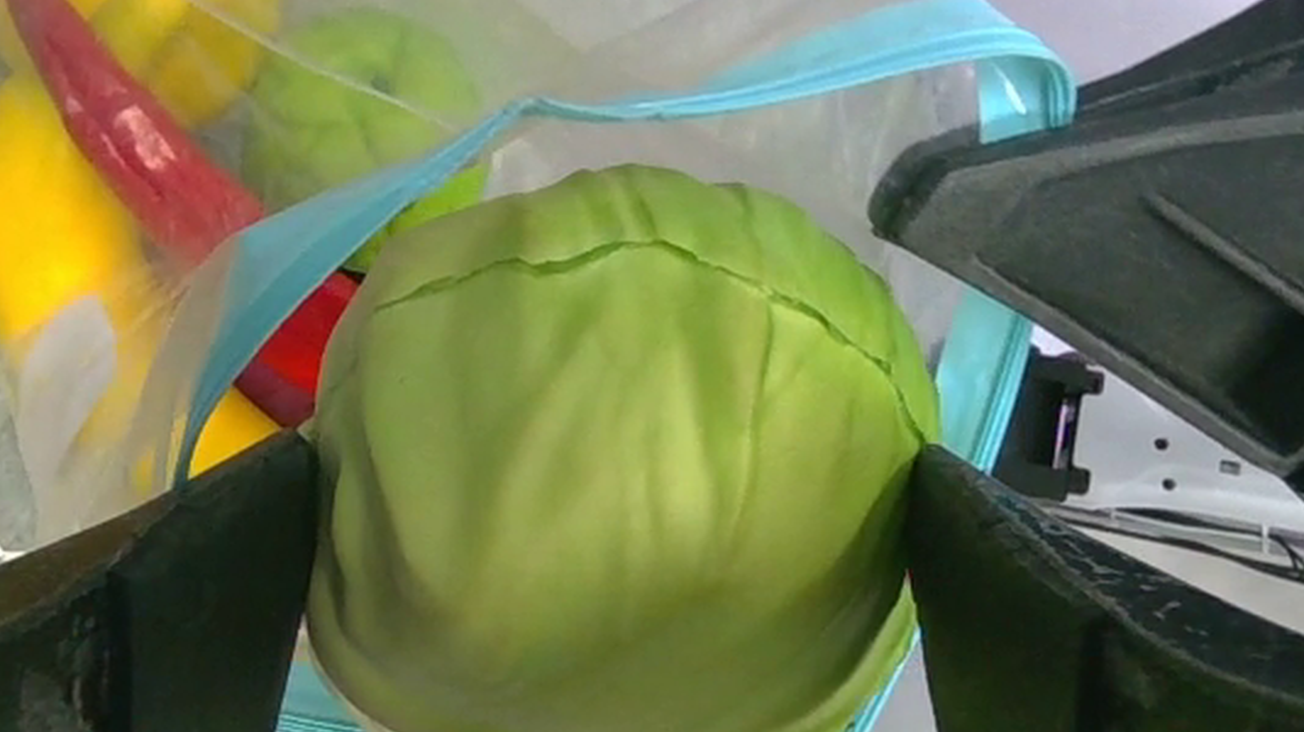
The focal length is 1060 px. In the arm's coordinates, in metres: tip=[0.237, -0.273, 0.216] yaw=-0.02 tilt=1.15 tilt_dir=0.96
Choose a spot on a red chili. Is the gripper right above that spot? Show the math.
Red chili: pixel (130, 164)
Going straight down, the gripper lands at: (613, 454)
Gap right in the picture ≈ -0.013 m
Gap up in the picture ≈ 0.048 m
Picture right, in the arm's axes = (cos(yaw), sin(yaw)) = (cos(-0.02), sin(-0.02)) = (1.000, -0.020)
Picture up, in the arm's axes = (-sin(yaw), cos(yaw)) = (0.020, 1.000)
Move = gap right × picture right + gap up × picture up = -0.013 × (1.000, -0.020) + 0.048 × (0.020, 1.000) = (-0.012, 0.048) m
New position = tip + move = (0.237, -0.273) + (-0.012, 0.048) = (0.225, -0.225) m
Distance to move = √((-0.012)² + 0.048²) = 0.049 m
Lined up (within 0.02 m)? 0.049 ≥ 0.02, so no
